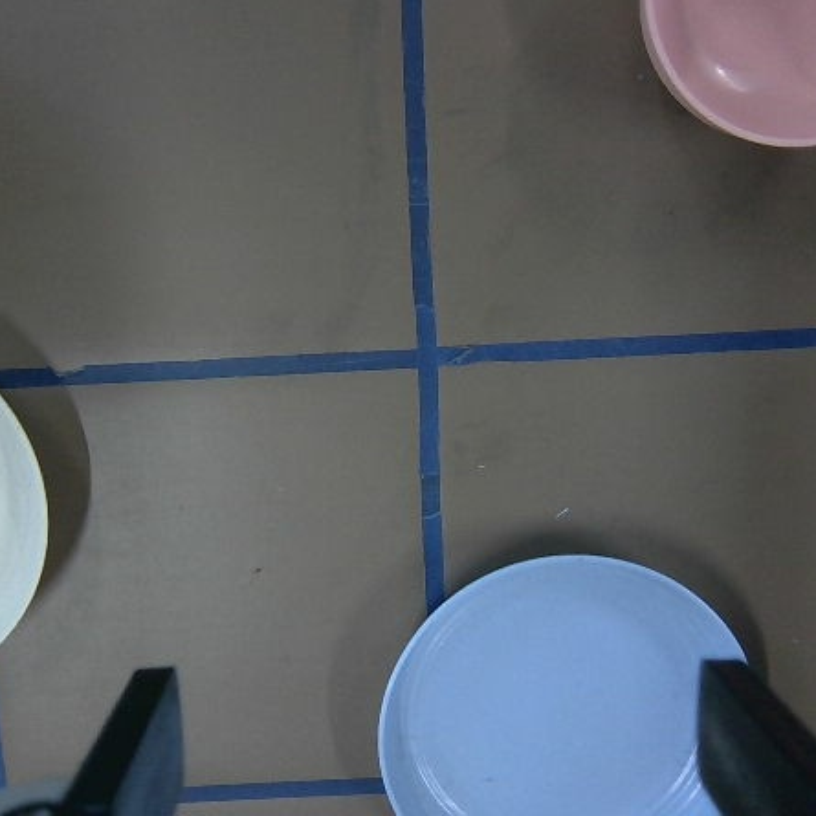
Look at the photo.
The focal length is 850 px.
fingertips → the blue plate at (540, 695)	0.334 m
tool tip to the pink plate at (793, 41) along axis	0.267 m
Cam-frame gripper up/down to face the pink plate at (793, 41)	up
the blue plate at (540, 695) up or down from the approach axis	down
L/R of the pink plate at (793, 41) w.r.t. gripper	right
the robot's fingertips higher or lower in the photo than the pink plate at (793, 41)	lower
